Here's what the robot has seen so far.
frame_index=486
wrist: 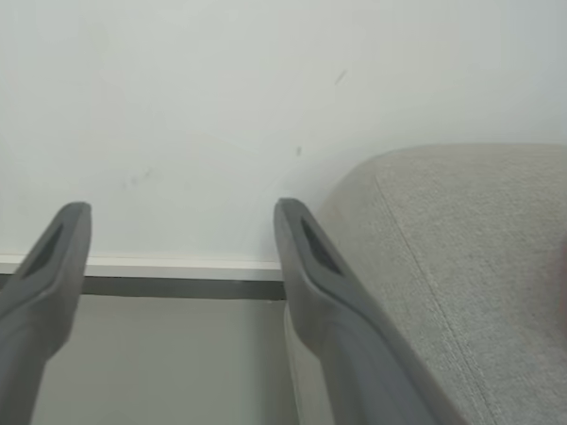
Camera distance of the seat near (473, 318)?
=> 27.1 centimetres
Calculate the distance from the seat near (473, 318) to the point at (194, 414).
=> 35.4 centimetres
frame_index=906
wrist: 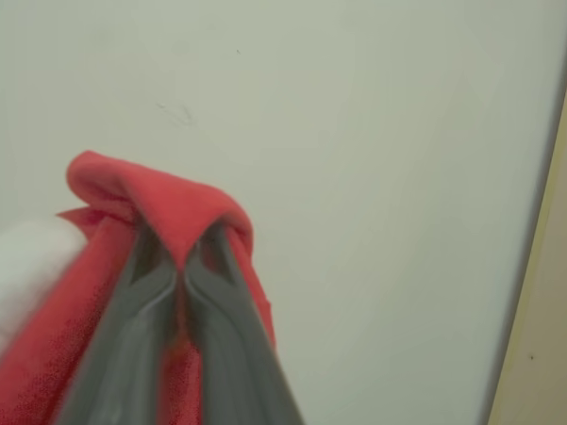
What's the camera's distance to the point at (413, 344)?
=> 66.3 centimetres
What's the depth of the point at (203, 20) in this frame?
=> 43.5 centimetres
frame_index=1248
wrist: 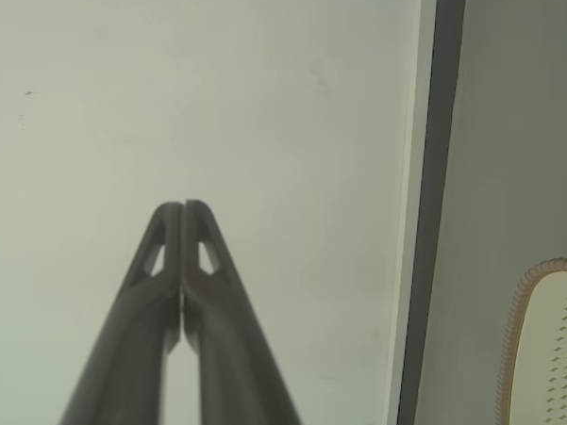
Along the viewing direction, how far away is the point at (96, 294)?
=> 64.3 centimetres
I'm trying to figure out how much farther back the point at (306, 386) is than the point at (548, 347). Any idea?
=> 35.2 centimetres
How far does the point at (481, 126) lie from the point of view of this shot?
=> 61.2 centimetres
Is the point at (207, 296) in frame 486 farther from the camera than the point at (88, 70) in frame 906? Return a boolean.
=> true
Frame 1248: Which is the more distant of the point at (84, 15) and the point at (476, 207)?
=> the point at (476, 207)
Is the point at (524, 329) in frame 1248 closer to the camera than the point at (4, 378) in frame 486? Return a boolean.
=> false
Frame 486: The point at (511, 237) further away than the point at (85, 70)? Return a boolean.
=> false
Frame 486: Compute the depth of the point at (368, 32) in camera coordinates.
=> 45.7 centimetres
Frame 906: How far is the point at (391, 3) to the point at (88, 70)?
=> 39.3 centimetres
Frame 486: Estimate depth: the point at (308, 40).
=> 45.3 centimetres
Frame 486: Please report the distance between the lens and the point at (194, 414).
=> 50.8 centimetres
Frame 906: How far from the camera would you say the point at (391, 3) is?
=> 59.1 centimetres
